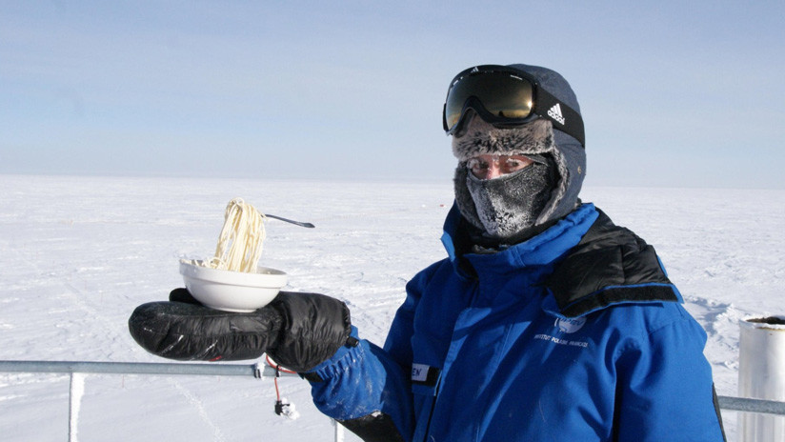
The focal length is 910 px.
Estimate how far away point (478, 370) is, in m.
1.390
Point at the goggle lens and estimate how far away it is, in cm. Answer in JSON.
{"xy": [491, 96], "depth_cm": 154.2}
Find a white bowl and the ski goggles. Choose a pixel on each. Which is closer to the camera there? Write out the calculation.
White bowl: pixel (231, 286), depth ≈ 137.4 cm
Ski goggles: pixel (505, 101), depth ≈ 151.9 cm
Comparison: 137.4 < 151.9
Closer to the camera: white bowl
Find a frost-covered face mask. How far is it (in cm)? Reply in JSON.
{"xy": [506, 198], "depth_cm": 150.7}
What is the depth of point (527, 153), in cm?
150.3
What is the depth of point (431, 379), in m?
1.506
